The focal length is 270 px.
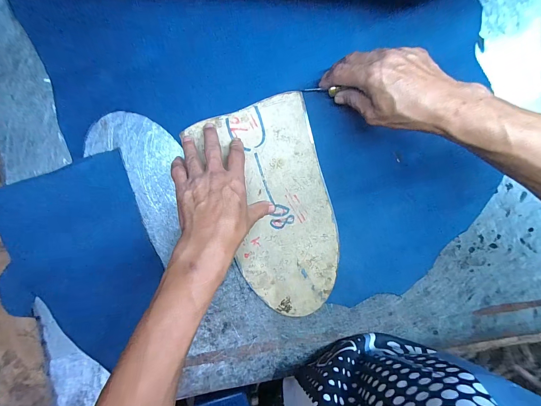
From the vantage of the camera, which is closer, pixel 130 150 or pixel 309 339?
pixel 130 150

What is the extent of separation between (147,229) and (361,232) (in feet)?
0.99

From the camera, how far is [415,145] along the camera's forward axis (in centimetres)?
37.9

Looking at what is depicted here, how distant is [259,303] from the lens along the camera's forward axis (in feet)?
1.29

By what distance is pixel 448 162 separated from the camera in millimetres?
382

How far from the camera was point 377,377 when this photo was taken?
0.28 m

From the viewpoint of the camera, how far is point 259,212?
0.34 m

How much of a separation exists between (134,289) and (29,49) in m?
0.32

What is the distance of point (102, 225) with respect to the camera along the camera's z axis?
13.90 inches

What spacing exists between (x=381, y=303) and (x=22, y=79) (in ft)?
1.84

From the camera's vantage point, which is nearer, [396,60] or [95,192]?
[396,60]

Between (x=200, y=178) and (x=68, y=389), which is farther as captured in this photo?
(x=68, y=389)

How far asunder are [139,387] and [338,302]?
278mm

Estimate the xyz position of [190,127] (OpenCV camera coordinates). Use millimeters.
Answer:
(-105, -99, 354)

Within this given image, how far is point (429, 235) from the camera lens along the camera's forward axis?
0.40 meters

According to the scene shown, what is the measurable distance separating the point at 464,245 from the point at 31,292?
2.009 feet

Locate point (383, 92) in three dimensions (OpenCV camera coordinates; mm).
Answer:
(115, -112, 274)

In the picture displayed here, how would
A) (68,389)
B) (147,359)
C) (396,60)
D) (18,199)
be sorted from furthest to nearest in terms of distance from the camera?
(68,389)
(18,199)
(396,60)
(147,359)

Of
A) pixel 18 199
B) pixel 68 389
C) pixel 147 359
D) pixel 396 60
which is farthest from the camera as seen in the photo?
pixel 68 389

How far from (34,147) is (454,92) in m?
0.48

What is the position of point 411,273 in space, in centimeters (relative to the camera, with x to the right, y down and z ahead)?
(21.4, 10.6, 40.6)

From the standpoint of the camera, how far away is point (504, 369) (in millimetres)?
1354

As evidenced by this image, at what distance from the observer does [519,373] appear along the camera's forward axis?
134.7 centimetres
